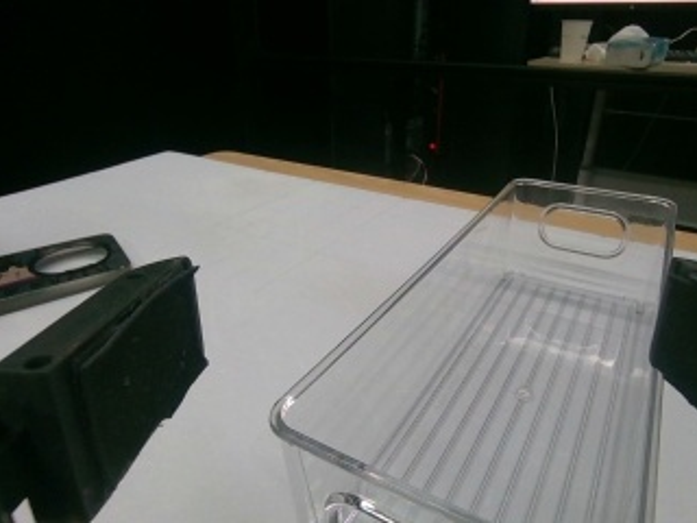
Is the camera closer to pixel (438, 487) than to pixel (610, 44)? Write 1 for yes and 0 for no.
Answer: 1
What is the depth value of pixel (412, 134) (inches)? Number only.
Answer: 84.0
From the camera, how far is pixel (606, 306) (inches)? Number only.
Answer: 11.9
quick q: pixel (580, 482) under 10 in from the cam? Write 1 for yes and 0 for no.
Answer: 1
